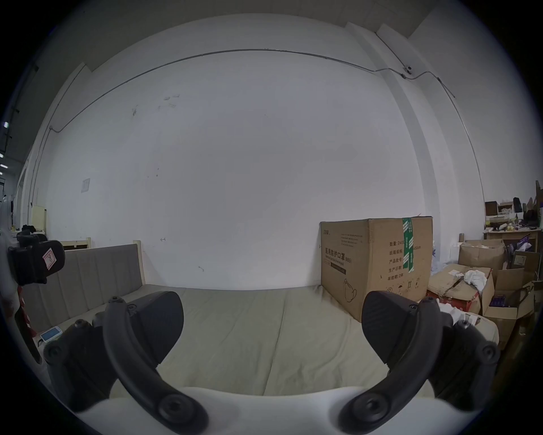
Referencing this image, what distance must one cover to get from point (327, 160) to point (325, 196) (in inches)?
12.42

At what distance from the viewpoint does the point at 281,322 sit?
67.1cm

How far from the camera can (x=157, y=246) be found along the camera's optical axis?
111.0 centimetres

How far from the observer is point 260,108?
1241mm

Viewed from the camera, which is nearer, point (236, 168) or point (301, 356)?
point (301, 356)

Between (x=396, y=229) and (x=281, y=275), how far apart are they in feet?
2.785

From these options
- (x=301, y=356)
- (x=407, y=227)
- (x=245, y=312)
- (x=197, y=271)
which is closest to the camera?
(x=301, y=356)

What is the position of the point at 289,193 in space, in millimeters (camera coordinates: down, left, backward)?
(-184, -139, -1210)

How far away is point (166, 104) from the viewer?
118.8 cm

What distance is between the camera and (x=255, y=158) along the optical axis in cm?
120.9

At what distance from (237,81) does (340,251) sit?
71.49 inches

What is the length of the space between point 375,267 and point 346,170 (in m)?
0.931

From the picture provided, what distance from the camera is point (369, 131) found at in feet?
4.263

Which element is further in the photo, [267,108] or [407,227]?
[267,108]

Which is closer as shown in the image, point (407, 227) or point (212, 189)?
point (407, 227)

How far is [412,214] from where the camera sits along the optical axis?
128.4 cm

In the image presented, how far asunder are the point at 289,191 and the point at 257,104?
0.879 meters

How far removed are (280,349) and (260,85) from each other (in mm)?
2002

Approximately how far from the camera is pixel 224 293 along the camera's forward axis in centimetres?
104.1

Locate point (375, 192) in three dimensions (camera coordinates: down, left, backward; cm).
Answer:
(-22.9, -95.6, -125.9)

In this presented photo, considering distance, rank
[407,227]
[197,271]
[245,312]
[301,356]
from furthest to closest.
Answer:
[197,271]
[245,312]
[407,227]
[301,356]

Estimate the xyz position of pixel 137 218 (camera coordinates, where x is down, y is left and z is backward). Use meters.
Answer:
(0.004, 1.190, -1.109)

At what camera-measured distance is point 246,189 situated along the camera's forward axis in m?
1.190
